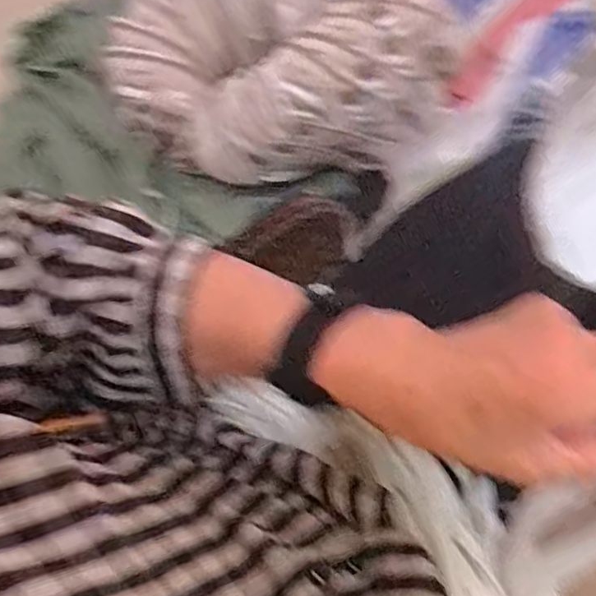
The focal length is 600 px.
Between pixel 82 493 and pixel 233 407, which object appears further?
pixel 233 407

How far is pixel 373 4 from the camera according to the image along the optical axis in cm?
96.1

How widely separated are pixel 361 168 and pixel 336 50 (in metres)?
0.171

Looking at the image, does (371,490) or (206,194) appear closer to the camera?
(371,490)

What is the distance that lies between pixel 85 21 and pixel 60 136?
0.275 m

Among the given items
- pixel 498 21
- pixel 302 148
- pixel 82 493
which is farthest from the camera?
pixel 498 21

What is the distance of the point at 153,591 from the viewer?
21.4cm

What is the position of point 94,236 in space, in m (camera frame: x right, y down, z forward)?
(-0.096, -0.027, 0.326)

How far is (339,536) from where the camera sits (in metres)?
0.305

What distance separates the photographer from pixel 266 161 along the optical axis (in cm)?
98.5

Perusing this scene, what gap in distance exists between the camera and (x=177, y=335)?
1.016 ft

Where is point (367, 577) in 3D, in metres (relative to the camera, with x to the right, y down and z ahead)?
(0.036, 0.144, 0.290)

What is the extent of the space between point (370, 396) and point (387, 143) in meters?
0.757

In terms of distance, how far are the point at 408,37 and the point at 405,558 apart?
0.821 metres

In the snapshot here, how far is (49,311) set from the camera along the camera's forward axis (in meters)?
0.309

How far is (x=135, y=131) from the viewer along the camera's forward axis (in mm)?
1123

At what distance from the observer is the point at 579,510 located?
0.914 ft

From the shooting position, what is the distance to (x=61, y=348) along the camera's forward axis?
1.048 feet

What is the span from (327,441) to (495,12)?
1.137 metres

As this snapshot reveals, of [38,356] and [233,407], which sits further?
[233,407]

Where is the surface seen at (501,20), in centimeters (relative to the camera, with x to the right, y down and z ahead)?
(40.1, -52.8, 118.3)

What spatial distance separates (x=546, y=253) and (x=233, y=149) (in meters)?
0.738

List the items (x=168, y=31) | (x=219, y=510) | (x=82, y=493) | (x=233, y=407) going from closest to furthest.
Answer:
(x=82, y=493) → (x=219, y=510) → (x=233, y=407) → (x=168, y=31)
